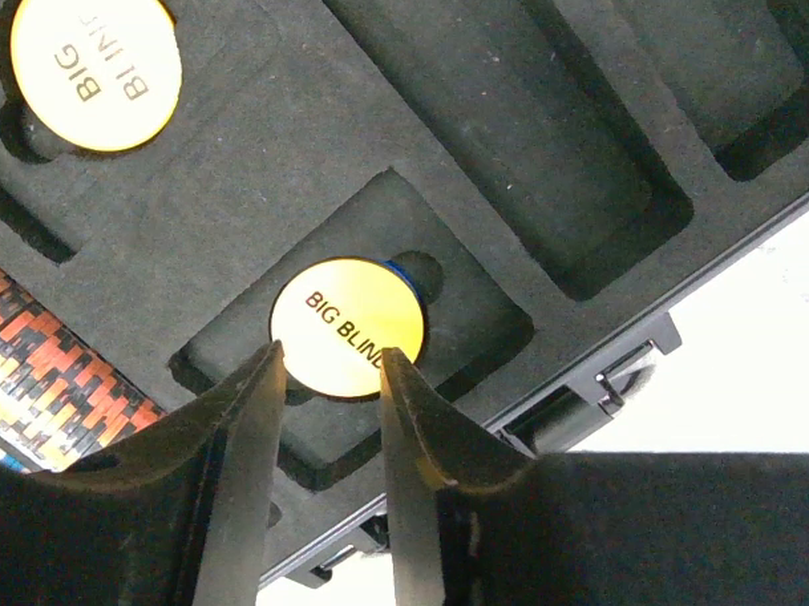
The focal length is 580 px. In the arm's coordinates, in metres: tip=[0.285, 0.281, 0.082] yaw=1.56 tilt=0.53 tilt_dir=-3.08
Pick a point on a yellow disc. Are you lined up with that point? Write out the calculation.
Yellow disc: at (93, 41)
Going straight down, the gripper lands at: (338, 310)
Gap right in the picture ≈ -0.067 m
Gap up in the picture ≈ 0.077 m
Picture right, in the arm's axes = (cos(yaw), sin(yaw)) = (cos(1.56), sin(1.56)) = (0.011, 1.000)
Picture up, in the arm's axes = (-sin(yaw), cos(yaw)) = (-1.000, 0.011)
Move = gap right * picture right + gap up * picture up = -0.067 * (0.011, 1.000) + 0.077 * (-1.000, 0.011) = (-0.078, -0.066) m
Goal = tip + move = (0.285, 0.281) + (-0.078, -0.066) = (0.207, 0.215) m
Distance to move = sqrt((-0.078)^2 + (-0.066)^2) = 0.102 m
Lined up (within 0.02 m)? 0.102 >= 0.02, so no
